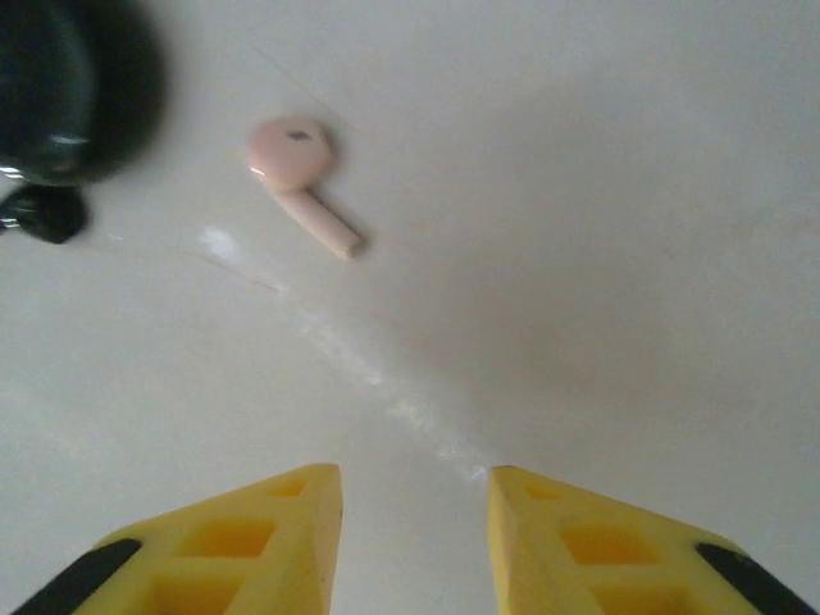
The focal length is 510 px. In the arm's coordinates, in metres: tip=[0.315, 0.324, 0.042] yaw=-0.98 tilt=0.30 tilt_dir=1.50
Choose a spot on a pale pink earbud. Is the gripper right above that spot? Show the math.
Pale pink earbud: at (301, 173)
Spot straight below the gripper: (441, 418)
Error right in the picture ≈ -0.031 m
Error up in the picture ≈ 0.056 m
Picture right, in the arm's axes = (cos(yaw), sin(yaw)) = (cos(-0.98), sin(-0.98)) = (0.557, -0.830)
Picture up, in the arm's axes = (-sin(yaw), cos(yaw)) = (0.830, 0.557)
Move = error right × picture right + error up × picture up = -0.031 × (0.557, -0.830) + 0.056 × (0.830, 0.557) = (0.029, 0.057) m
Goal = tip + move = (0.315, 0.324) + (0.029, 0.057) = (0.344, 0.381) m
Distance to move = √(0.029² + 0.057²) = 0.064 m
Lined up (within 0.02 m)? 0.064 ≥ 0.02, so no
